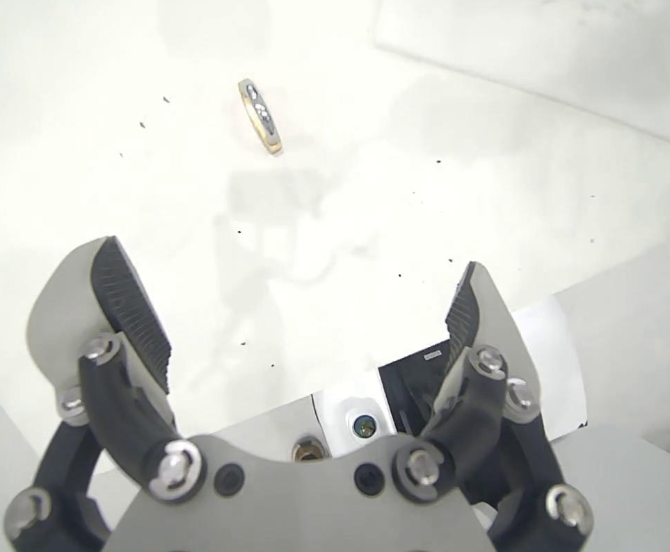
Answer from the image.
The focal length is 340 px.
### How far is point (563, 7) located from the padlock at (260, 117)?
24.9 centimetres.

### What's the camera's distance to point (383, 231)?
26.3 centimetres.

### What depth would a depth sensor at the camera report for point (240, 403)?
28.9 centimetres.

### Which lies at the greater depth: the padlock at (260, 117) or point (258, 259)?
Point (258, 259).

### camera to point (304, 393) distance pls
29.8 centimetres.

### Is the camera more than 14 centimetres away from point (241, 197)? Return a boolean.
True

